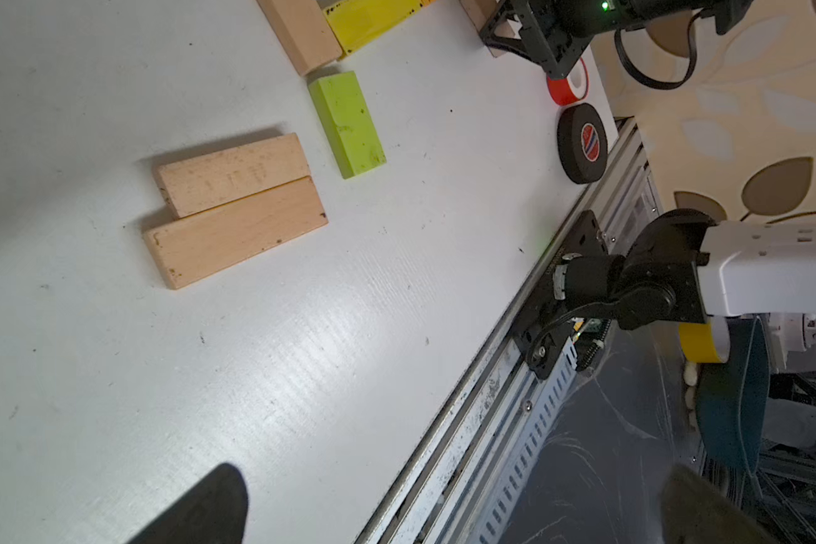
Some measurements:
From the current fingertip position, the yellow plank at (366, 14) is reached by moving 2 inches left, 4 inches up and 10 inches forward.
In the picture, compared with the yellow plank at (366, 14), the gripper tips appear lower.
